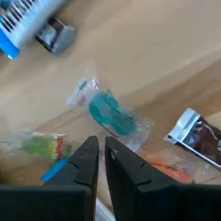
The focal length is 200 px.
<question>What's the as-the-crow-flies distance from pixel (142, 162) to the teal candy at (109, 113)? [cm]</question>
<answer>10.9 cm</answer>
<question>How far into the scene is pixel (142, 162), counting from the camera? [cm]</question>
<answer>7.6 cm</answer>
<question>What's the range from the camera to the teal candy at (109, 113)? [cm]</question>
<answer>18.3 cm</answer>
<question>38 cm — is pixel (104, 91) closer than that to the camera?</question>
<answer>Yes</answer>
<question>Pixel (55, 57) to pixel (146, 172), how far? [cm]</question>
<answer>15.0 cm</answer>
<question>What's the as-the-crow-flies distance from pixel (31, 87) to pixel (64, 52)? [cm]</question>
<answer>5.1 cm</answer>
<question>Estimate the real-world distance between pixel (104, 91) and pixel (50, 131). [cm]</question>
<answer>7.0 cm</answer>
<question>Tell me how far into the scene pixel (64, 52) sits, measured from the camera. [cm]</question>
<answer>18.2 cm</answer>
